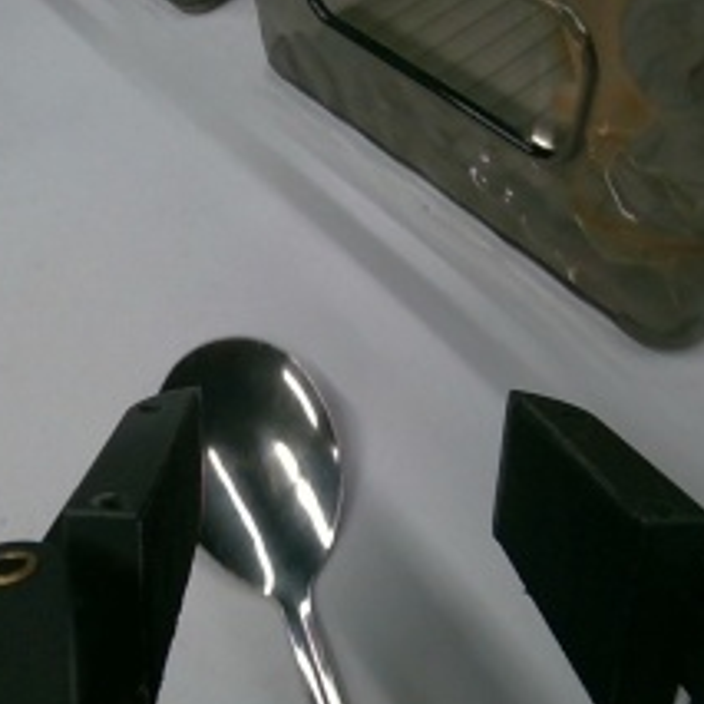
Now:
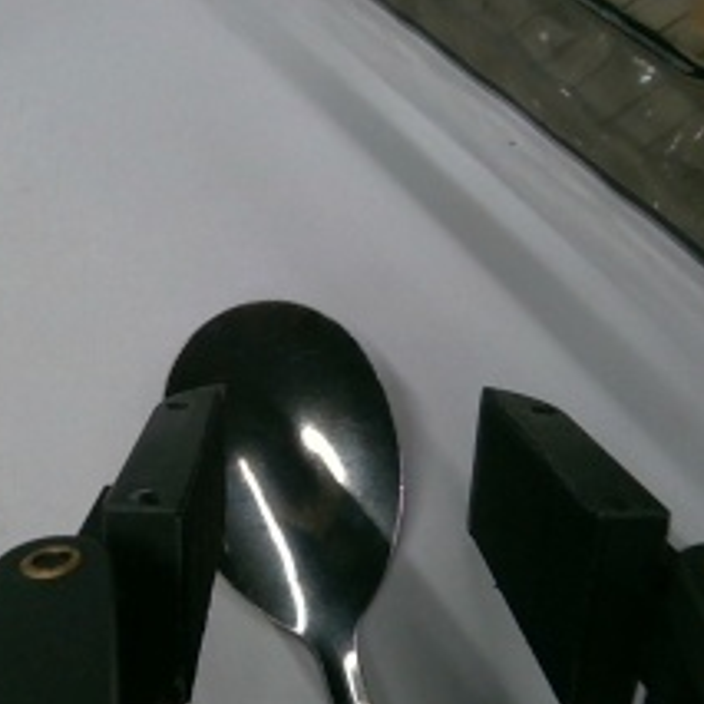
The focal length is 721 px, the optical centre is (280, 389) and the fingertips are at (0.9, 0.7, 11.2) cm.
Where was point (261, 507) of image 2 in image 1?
[233, 499]
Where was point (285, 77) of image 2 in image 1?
[246, 165]
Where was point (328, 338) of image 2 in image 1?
[279, 365]
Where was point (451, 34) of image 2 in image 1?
[374, 126]
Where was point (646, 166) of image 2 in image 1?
[527, 223]
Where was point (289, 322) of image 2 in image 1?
[248, 352]
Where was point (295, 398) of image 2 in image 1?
[255, 411]
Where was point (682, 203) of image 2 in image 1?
[553, 248]
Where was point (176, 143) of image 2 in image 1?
[159, 220]
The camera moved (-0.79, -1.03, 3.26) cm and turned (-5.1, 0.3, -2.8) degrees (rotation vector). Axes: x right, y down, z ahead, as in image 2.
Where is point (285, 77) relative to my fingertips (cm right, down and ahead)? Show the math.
In image 1: (246, 165)
Lens distortion: small
With the camera's turn undone = (246, 165) rotated by (5.1, -0.3, 2.8) degrees = (254, 91)
Disparity in x = 254 - 285 = -31 px
Pixels from centre = 254 - 280 = -26 px
Depth = (focal length * move right - pixels from centre * move ahead) / disparity = (721 * (-0.79) - (-26) * 3.26) / (-31) = (-569.59 - (-84.76)) / (-31) = -484.83 / (-31) = 15.6 cm
Right of the camera = (x - centre x) * depth / focal length = (285 - 280) * 15.6 / 721 = 0.1 cm
Down from the camera = (y - centre y) * depth / focal length = (77 - 389) * 15.6 / 721 = -6.8 cm
Offset = (right, down, depth) - fingertips = (0.1, -6.8, 15.6) - (0.9, 0.7, 11.2) = (-0.8, -7.5, 4.4) cm
Between the fingers? no
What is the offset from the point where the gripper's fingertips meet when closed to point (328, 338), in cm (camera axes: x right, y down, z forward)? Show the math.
In image 1: (279, 365)
Lens distortion: small
With the camera's turn undone = (279, 365) rotated by (5.1, -0.3, 2.8) degrees = (278, 300)
Disparity in x = 278 - 328 = -50 px
Pixels from centre = 278 - 280 = -2 px
Depth = (focal length * move right - pixels from centre * move ahead) / disparity = (721 * (-0.79) - (-2) * 3.26) / (-50) = (-569.59 - (-6.52)) / (-50) = -563.07 / (-50) = 11.3 cm
Right of the camera = (x - centre x) * depth / focal length = (328 - 280) * 11.3 / 721 = 0.8 cm
Down from the camera = (y - centre y) * depth / focal length = (338 - 389) * 11.3 / 721 = -0.8 cm
Offset = (right, down, depth) - fingertips = (0.8, -0.8, 11.3) - (0.9, 0.7, 11.2) = (-0.1, -1.5, 0.1) cm
Between the fingers? maybe
